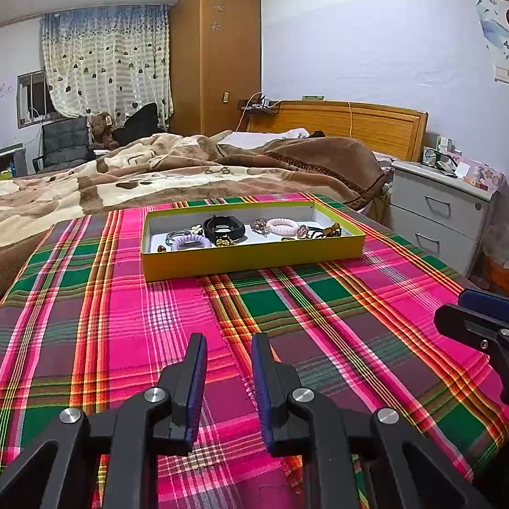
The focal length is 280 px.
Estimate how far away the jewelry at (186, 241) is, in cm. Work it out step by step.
Physical size: about 4.7 cm
Endpoints: (172, 243), (208, 239)
Apparent size = sqrt((208 - 172)^2 + (243 - 239)^2) = 36 px
Depth = focal length * physical size / apparent size = 280 * 4.7 / 36 = 36.6 cm
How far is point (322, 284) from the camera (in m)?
0.298
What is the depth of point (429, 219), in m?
0.806
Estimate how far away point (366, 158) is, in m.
0.915
